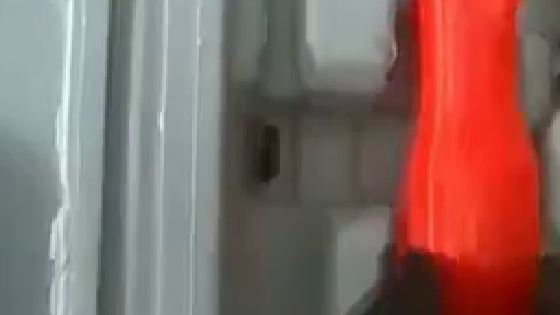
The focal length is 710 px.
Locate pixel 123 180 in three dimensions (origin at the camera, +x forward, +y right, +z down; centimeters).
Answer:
(11.0, -2.2, 0.3)

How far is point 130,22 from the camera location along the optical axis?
0.112 m

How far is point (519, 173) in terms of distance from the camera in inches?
3.82

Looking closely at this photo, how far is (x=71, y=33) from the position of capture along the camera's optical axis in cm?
11.4

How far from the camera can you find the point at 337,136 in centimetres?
11.6

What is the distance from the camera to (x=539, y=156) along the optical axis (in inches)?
4.25

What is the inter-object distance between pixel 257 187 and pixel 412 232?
2.7 cm

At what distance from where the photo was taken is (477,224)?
0.312 feet

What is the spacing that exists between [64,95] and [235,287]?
3.9cm

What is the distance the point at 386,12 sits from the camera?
108 millimetres

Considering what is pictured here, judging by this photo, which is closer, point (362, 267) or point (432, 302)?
point (432, 302)

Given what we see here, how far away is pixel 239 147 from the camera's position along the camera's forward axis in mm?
113

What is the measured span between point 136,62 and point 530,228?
2.47 inches

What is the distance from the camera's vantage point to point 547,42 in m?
0.114

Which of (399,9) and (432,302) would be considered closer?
(432,302)

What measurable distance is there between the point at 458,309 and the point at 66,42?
0.071m

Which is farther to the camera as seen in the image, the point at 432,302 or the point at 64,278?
the point at 64,278

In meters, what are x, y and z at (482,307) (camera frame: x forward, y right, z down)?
(0.093, 0.028, 0.020)

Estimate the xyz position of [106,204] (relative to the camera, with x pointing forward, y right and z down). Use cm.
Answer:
(11.0, -2.5, 0.7)

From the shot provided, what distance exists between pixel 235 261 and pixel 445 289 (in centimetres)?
3.3
